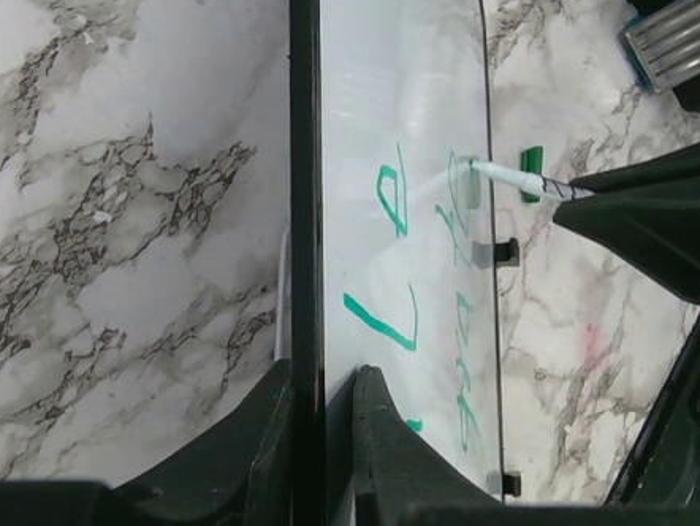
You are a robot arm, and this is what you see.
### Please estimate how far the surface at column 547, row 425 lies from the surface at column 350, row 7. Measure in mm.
374 mm.

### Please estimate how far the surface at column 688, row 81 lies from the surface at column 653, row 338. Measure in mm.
239 mm.

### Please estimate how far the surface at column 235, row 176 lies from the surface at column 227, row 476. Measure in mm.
270 mm.

